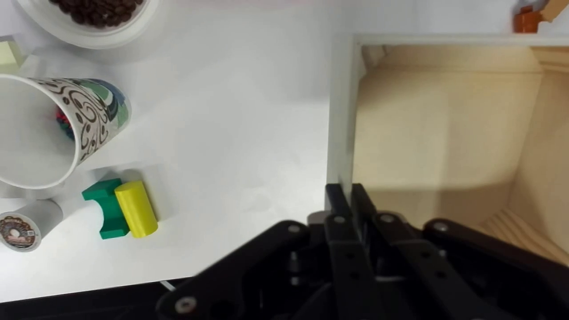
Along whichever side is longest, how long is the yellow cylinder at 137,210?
It measures roughly 2.5 inches.
